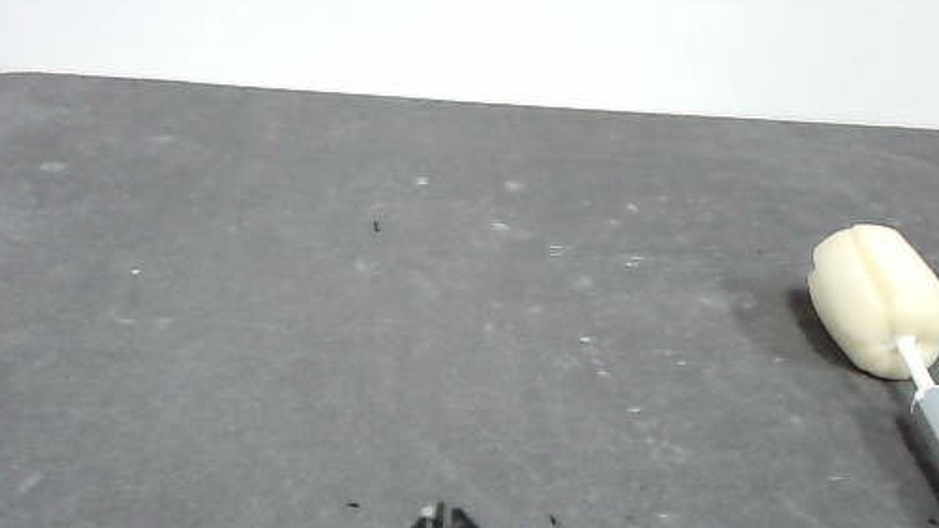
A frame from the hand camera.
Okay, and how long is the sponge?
close to 75 mm
